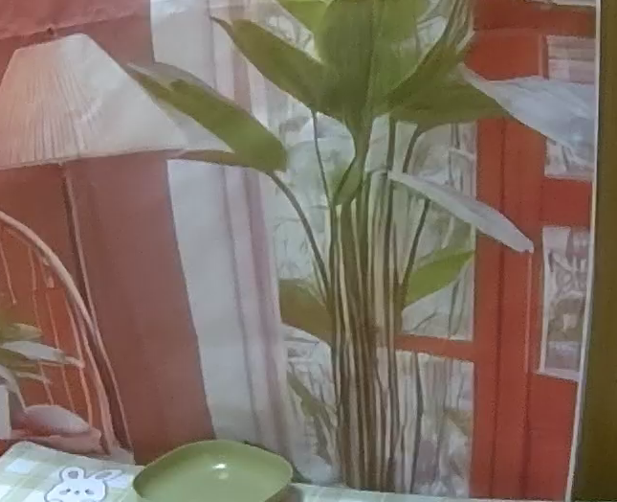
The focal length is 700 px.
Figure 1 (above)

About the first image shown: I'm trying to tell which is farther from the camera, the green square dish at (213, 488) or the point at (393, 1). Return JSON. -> {"value": "green square dish at (213, 488)"}
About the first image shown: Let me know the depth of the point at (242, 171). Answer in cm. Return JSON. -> {"value_cm": 67.4}
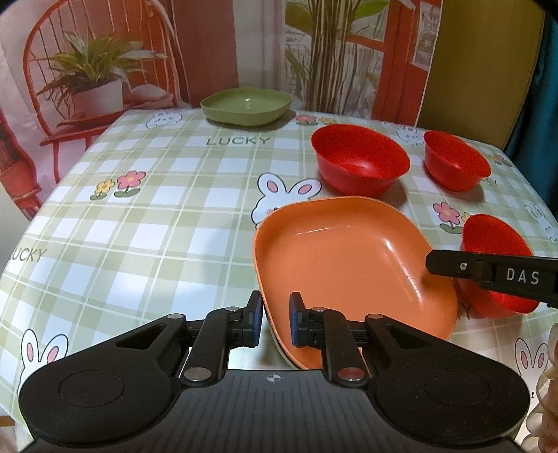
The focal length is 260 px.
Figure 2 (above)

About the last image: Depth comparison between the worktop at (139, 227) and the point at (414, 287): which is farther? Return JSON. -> {"value": "worktop at (139, 227)"}
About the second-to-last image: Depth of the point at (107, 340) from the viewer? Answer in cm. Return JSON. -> {"value_cm": 76.9}
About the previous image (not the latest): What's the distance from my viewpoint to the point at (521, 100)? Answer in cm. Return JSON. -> {"value_cm": 60.9}
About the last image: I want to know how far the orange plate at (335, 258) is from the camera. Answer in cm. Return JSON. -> {"value_cm": 23.0}
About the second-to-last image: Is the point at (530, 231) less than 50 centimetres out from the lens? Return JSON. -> {"value": false}
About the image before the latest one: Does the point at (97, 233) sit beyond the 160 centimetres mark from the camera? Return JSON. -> {"value": false}
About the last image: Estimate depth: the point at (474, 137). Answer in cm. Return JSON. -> {"value_cm": 47.4}
